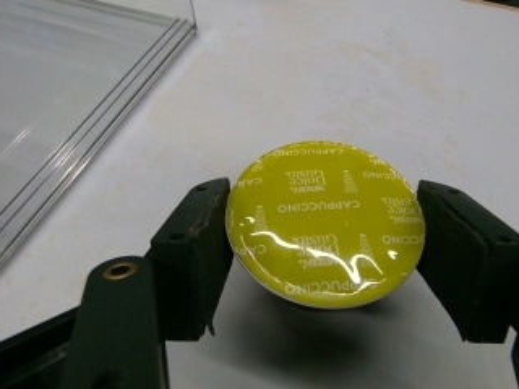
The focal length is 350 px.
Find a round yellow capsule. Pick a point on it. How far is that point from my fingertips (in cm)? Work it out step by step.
Where the fingertips would meet: pixel (322, 214), depth ≈ 11.2 cm
Round yellow capsule: pixel (325, 221), depth ≈ 8.6 cm
Ahead = object depth − fingertip depth = 8.6 − 11.2 = -2.6 cm
Right of the fingertips ≈ -0.1 cm
Down from the fingertips ≈ 0.0 cm
Total distance = √(ahead² + right² + down²) = √((-2.6)² + (-0.1)² + 0.0²) = 2.6 cm
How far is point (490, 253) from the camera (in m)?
0.068
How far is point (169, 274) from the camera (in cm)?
6.9
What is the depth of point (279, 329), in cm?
11.5
